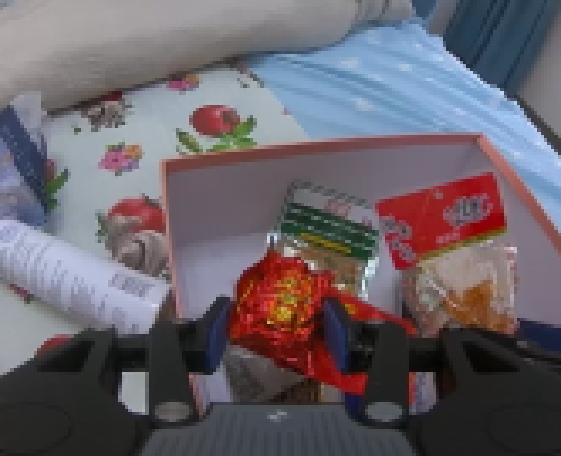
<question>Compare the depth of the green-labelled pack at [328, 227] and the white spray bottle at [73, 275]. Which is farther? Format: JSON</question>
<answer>{"estimate": "green-labelled pack"}</answer>
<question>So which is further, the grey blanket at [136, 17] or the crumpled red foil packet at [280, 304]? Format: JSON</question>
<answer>{"estimate": "grey blanket"}</answer>
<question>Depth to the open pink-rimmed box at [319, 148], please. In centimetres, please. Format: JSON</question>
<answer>{"estimate_cm": 30}</answer>
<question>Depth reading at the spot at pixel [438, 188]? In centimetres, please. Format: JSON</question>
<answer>{"estimate_cm": 23}</answer>
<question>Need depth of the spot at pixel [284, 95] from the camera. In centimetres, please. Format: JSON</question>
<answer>{"estimate_cm": 51}</answer>
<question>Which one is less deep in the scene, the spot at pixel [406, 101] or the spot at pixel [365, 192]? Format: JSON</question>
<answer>{"estimate": "spot at pixel [365, 192]"}</answer>
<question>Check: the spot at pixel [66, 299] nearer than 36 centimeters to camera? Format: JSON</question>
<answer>{"estimate": true}</answer>
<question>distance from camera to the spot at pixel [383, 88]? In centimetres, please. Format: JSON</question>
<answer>{"estimate_cm": 56}</answer>
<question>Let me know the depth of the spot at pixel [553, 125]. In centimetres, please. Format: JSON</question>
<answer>{"estimate_cm": 166}</answer>
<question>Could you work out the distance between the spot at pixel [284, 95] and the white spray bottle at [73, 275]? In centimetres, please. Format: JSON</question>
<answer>{"estimate_cm": 39}</answer>
